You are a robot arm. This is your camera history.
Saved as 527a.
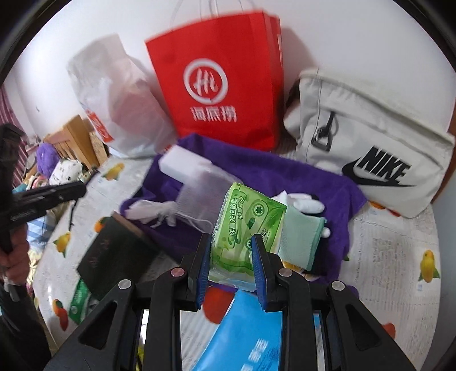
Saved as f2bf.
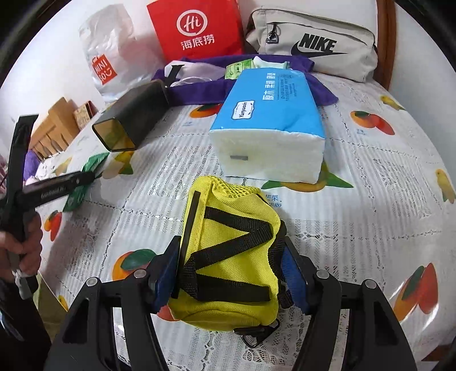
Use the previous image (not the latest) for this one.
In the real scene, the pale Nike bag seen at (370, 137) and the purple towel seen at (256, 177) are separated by 8.0 in, point to point.
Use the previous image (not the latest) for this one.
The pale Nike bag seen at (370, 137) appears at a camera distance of 7.2 in.
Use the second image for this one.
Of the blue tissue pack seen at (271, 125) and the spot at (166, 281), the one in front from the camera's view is the spot at (166, 281).
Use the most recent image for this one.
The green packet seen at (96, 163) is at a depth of 8.8 in.
